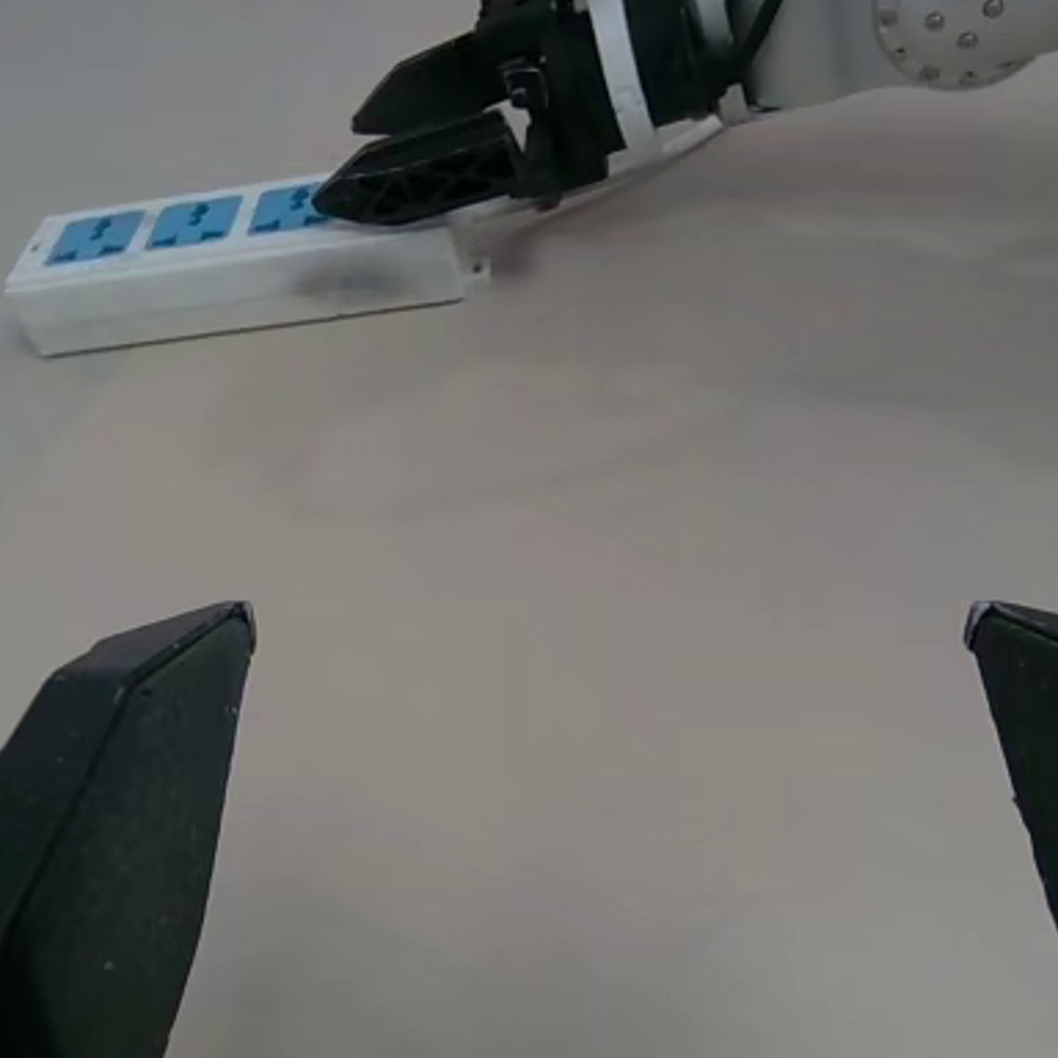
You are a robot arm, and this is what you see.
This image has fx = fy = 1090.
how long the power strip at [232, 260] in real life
About 17.3 cm.

